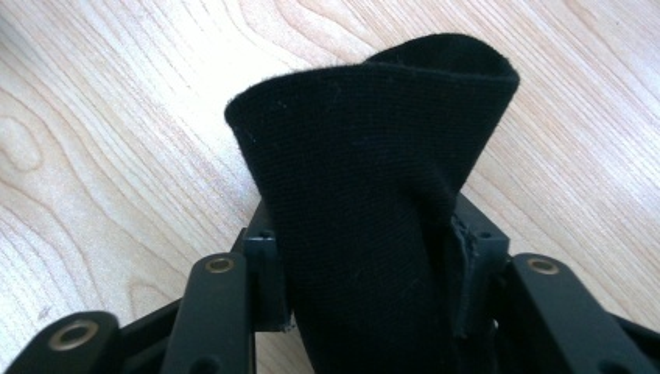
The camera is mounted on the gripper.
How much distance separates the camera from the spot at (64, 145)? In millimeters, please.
120 mm.

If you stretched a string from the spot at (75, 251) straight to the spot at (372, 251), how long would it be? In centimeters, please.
10.2 cm.

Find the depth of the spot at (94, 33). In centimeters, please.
13.2 cm.

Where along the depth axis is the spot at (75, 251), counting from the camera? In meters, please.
0.111 m.

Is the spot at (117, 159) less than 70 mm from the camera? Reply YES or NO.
NO.

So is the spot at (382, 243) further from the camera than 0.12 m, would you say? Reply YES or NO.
NO.

